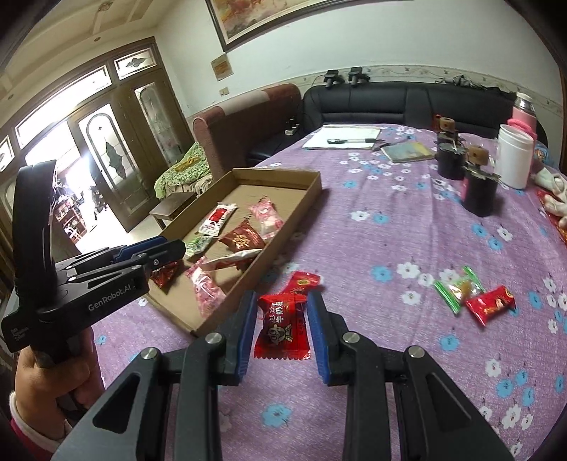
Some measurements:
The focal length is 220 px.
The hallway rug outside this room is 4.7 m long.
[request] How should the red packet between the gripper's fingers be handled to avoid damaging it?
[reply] It should be held with gentle, even pressure so that the wrapper does not tear and the contents are not crushed.
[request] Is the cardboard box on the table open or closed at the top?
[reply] The cardboard box is open at the top.
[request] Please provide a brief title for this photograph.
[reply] Gripper Sorting Wrapped Snacks on a Floral Tablecloth
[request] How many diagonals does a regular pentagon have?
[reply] A regular pentagon has five diagonals.
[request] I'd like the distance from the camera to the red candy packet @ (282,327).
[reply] 110 mm
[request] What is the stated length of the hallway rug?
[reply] The hallway rug is stated to be 4.7 m long.
